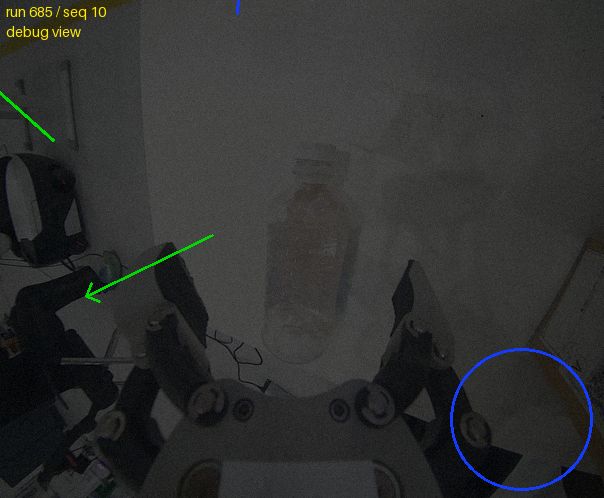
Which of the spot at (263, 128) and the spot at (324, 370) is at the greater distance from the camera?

It's the spot at (324, 370).

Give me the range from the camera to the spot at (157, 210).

It's about 290 mm away.

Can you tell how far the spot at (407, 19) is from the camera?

About 140 mm from the camera.

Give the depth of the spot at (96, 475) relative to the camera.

Approximately 3428 mm.

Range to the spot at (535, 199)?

Looks like 143 mm.

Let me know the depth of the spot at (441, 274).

183 mm or so.

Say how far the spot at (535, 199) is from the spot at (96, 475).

Somewhere around 6321 mm.

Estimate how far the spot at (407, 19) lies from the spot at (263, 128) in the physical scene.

The distance is about 131 mm.

